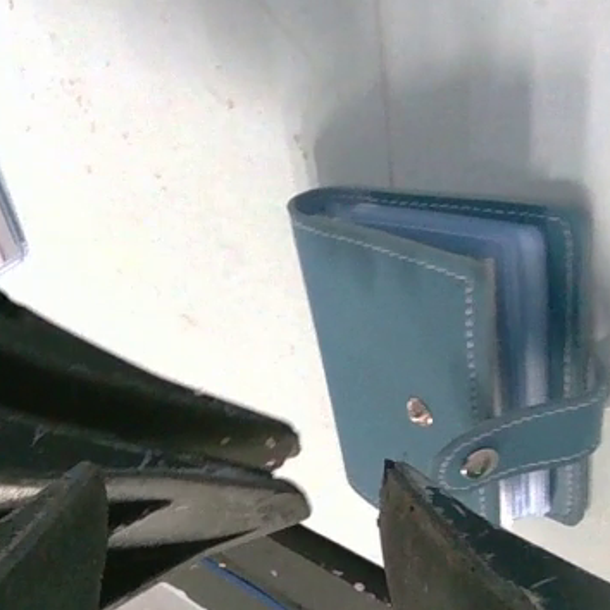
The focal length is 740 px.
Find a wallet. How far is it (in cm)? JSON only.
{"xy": [445, 274], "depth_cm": 17.7}
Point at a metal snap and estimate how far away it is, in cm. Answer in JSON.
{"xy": [479, 460], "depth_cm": 18.2}
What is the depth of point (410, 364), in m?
0.203
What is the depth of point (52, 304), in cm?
37.7
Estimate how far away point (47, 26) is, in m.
0.255
